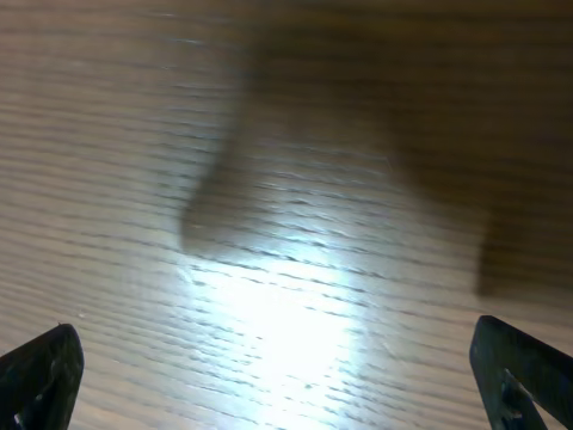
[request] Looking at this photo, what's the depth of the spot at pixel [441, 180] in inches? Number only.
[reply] 4.0
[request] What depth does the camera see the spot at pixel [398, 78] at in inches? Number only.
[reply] 3.8
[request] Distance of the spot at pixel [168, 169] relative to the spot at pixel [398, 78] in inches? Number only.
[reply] 2.7
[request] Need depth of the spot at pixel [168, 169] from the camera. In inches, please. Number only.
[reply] 4.5
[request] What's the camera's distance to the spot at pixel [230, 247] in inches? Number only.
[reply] 4.7
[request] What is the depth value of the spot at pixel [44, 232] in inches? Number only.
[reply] 5.2
